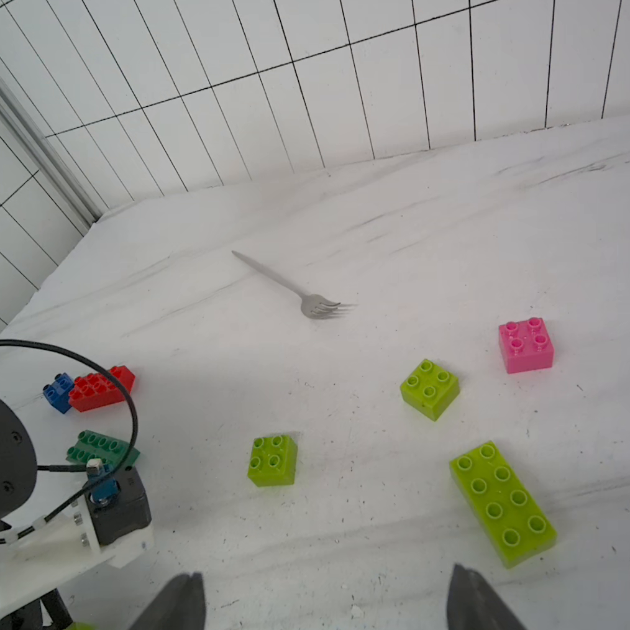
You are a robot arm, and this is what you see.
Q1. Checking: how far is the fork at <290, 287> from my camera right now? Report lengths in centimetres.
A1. 47

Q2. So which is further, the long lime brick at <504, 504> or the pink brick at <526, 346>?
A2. pink brick

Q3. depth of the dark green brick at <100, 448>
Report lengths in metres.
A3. 0.39

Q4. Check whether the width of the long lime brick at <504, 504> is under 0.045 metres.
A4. yes

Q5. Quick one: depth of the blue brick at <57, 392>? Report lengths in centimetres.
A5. 46

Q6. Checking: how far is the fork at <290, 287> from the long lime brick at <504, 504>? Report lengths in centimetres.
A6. 31

